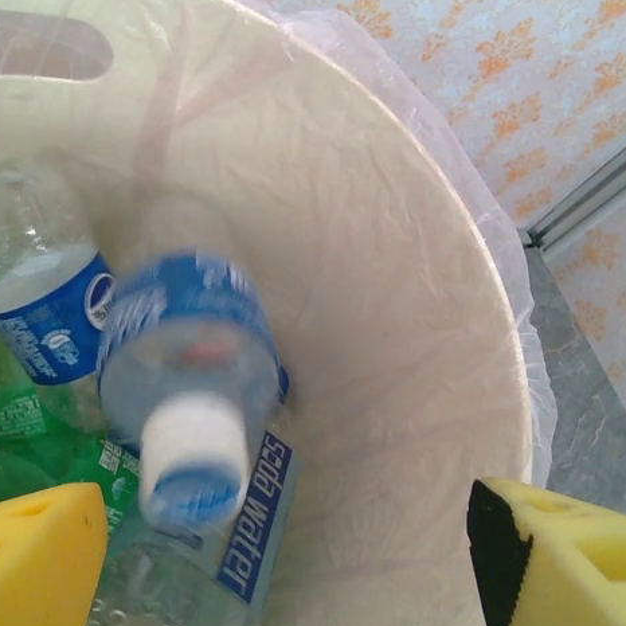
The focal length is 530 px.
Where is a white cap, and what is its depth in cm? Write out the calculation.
Location: (195, 465)
Edges: (194, 392), (194, 531)
Span in the image = 531 - 392 = 139 px
True span ≈ 4.3 cm
Depth = focal length × true span / span in the image = 530 × 4.3 / 139 = 16.4 cm
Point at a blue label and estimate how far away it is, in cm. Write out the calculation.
Location: (51, 333)
Edges: (48, 295), (91, 371)
Span in the image = √((91 - 48)² + (371 - 295)²) = 87 px
True span ≈ 3.9 cm
Depth = focal length × true span / span in the image = 530 × 3.9 / 87 = 23.8 cm
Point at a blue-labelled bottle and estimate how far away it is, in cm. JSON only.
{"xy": [16, 249], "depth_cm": 22.4}
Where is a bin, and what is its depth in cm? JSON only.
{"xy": [383, 250], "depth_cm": 21.6}
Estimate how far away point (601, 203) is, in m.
0.639
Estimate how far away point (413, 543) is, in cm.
17.4
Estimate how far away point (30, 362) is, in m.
0.231
